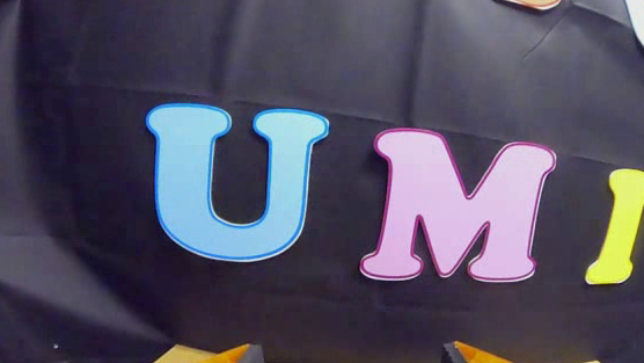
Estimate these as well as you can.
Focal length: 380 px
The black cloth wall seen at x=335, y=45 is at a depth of 461 millimeters.
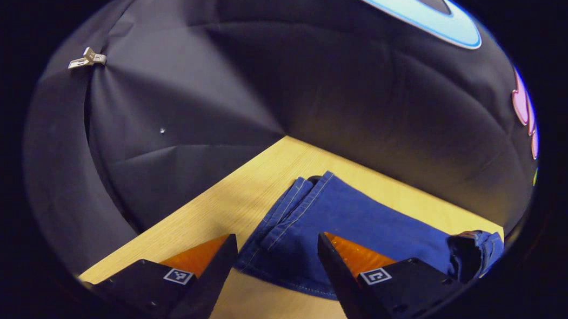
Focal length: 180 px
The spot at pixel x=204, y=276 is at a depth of 68 millimeters.
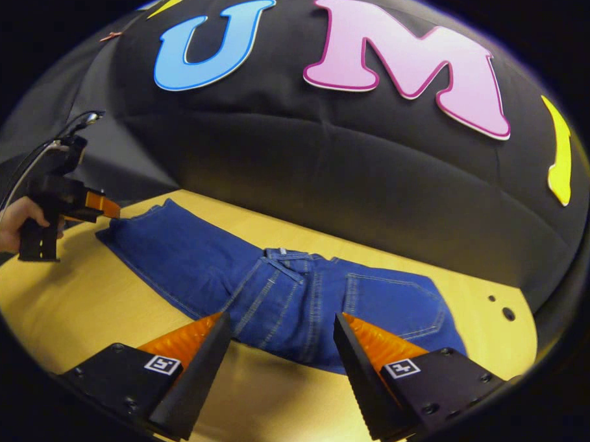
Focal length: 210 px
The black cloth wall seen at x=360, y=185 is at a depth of 366 millimeters.
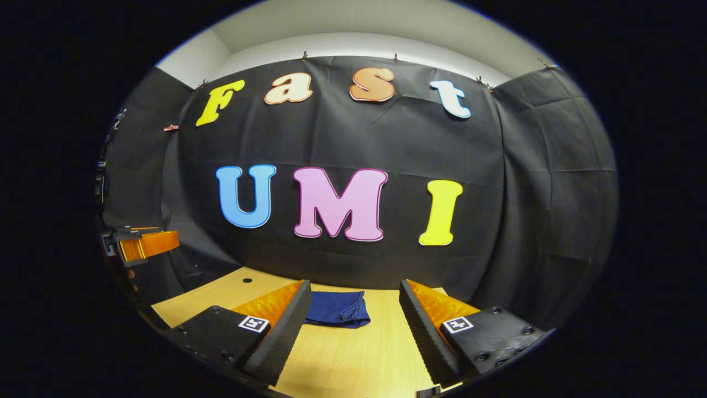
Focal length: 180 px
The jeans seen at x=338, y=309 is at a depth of 551 millimeters.
